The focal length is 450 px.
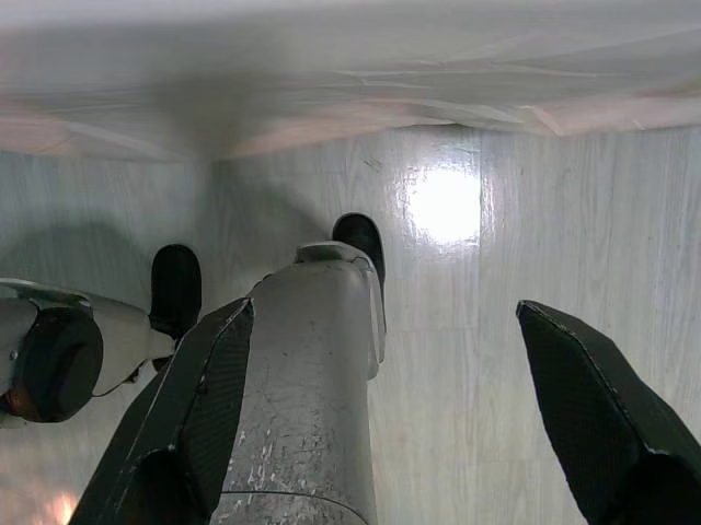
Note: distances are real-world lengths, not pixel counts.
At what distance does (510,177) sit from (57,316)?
1.823 ft

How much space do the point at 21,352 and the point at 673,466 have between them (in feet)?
1.15

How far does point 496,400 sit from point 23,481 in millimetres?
739

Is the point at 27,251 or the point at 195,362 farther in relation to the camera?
the point at 27,251

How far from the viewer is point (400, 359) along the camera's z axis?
66.2 cm

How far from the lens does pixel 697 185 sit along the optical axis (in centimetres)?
63.1

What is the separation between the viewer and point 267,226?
0.62m

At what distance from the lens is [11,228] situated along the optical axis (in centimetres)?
61.4

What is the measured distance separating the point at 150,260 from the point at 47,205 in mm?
157

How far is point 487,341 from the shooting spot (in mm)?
666

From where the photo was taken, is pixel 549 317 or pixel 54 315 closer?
pixel 549 317

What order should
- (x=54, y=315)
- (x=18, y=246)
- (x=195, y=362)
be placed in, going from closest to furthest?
(x=195, y=362), (x=54, y=315), (x=18, y=246)

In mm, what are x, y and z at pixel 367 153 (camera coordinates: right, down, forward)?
(23, -143, 608)

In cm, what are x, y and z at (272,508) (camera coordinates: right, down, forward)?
(-1.9, 6.0, 10.6)

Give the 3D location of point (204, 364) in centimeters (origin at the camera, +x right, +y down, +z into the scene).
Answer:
(-2.6, 1.9, 7.9)

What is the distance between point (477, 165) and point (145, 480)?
0.61m

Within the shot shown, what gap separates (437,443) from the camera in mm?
689

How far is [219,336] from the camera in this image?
8.6cm

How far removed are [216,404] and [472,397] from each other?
2.180 feet

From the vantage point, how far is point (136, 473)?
2.46 inches

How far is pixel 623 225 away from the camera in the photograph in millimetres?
643

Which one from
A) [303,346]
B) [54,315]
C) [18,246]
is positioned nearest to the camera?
[303,346]
